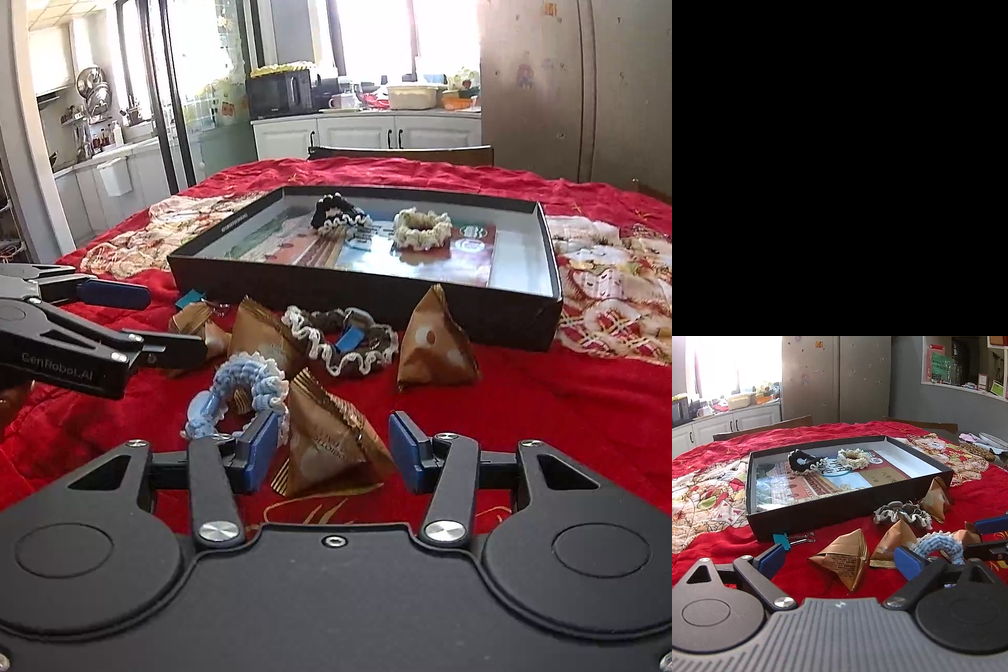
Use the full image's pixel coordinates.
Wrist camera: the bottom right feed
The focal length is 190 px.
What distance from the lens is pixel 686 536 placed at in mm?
206

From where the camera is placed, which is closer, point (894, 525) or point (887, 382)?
point (894, 525)

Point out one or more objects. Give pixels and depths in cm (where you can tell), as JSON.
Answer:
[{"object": "black box", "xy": [833, 509], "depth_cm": 22.4}, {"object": "black scrunchie", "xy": [802, 463], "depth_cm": 35.3}, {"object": "brown paper packet", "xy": [846, 561], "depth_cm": 15.1}, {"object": "cream scrunchie", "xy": [854, 459]}]

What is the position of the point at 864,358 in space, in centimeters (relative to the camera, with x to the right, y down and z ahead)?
(19.7, -117.1, 122.0)

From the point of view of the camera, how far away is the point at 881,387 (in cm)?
140.3

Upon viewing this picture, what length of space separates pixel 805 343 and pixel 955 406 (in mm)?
1146

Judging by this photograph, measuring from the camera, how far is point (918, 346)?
1.030 meters

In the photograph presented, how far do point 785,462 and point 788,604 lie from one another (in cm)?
35.2

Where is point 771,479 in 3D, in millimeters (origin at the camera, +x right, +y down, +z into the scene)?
(-118, -43, 319)

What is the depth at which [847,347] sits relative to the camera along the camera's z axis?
44.44 inches

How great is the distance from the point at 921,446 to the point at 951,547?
42.6 centimetres

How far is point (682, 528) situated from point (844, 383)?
4.890 ft

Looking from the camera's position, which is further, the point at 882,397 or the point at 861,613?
the point at 882,397

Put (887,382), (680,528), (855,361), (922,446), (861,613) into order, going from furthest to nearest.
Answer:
(887,382), (855,361), (922,446), (680,528), (861,613)

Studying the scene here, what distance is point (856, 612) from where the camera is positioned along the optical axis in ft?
0.178

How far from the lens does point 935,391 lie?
1070 mm

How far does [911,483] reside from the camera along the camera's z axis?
253mm

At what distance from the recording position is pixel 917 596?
0.063 metres
